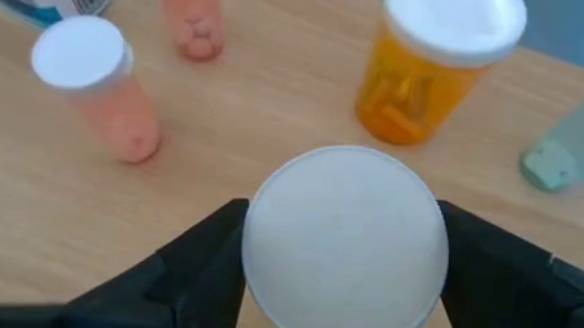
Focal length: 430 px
Prompt: Estimate the distance that separates the surface at (282, 265) and the surface at (544, 1). In cm, please. Format: JSON
Response: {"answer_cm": 166.3}

Prompt: Tell me if the surface at (544, 1) is nearer to the camera than 72 centimeters. Format: JSON
Response: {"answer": false}

Prompt: whats closer to the camera the surface at (282, 265) or the surface at (558, 312)
Format: JSON
Response: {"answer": "surface at (558, 312)"}

Prompt: How far back from the lens is the surface at (423, 281)? In cm, please. Format: JSON
Response: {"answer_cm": 8.8}

Prompt: How far apart, point to point, are the surface at (260, 259) and the surface at (423, 281)? In cm, please. Format: JSON
Response: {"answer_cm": 3.4}

